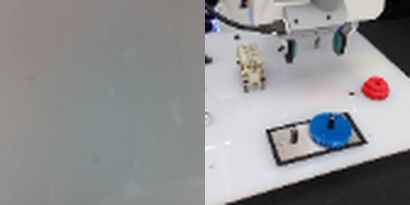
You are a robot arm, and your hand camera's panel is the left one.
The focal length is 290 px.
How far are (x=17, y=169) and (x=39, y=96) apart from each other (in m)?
0.074

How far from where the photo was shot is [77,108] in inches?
10.28

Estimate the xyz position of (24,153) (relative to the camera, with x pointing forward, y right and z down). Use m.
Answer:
(0.265, -0.075, 0.049)

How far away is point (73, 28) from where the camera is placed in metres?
0.249

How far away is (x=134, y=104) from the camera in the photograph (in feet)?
0.841

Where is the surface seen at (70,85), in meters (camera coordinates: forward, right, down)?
(0.259, -0.029, -0.015)

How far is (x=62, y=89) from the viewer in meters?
0.259

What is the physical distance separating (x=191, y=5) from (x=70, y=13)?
0.349 feet

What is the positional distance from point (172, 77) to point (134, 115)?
0.159 feet

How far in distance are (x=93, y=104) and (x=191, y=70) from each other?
0.094 m

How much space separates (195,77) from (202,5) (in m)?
0.064

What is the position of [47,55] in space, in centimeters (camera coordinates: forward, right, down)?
(25.3, -5.0, -4.3)

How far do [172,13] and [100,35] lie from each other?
0.217 feet

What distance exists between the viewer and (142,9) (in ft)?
0.784

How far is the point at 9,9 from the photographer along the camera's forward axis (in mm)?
242

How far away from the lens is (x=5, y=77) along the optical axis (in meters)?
0.256

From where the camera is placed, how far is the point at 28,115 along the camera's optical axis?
0.263 meters

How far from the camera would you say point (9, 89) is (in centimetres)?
25.9
